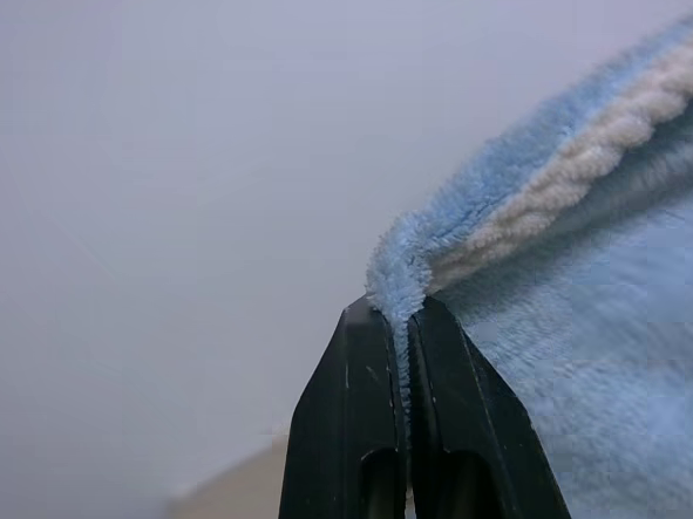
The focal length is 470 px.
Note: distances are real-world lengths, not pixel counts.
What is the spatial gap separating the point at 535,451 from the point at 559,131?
0.183 feet

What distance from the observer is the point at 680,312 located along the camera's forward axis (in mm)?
96

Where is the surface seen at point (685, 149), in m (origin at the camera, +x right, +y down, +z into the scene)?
(0.067, -0.022, 0.091)

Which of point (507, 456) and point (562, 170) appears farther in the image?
point (562, 170)

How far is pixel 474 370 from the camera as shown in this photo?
7.2 centimetres

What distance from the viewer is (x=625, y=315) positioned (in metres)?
0.099

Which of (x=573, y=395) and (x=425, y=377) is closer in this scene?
(x=425, y=377)

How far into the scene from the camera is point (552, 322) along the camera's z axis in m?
0.101

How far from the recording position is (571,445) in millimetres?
92

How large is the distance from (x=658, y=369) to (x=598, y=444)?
0.069ft

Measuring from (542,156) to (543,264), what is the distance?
0.025m

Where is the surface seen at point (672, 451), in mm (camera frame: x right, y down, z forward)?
(66, 39, 92)

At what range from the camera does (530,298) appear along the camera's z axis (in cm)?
10.2

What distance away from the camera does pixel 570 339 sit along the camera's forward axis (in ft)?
0.327

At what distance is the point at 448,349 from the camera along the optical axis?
0.075m

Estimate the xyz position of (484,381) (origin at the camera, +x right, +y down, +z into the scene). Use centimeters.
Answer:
(2.1, 1.9, 7.2)

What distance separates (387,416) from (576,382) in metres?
0.053

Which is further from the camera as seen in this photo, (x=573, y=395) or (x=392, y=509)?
(x=573, y=395)

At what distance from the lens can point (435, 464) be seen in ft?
0.205

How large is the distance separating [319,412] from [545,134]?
0.207ft
